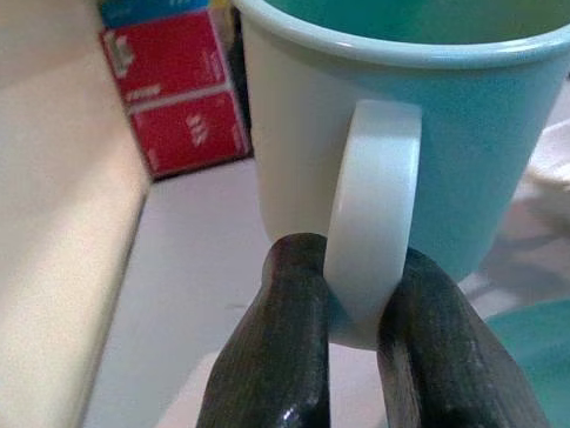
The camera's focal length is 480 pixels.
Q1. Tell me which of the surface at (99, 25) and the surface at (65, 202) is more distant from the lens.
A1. The surface at (99, 25).

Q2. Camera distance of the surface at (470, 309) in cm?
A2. Approx. 6.9 centimeters.

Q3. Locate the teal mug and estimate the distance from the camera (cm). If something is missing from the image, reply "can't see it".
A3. (426, 107), 8.4 centimeters

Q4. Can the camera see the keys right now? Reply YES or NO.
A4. NO.

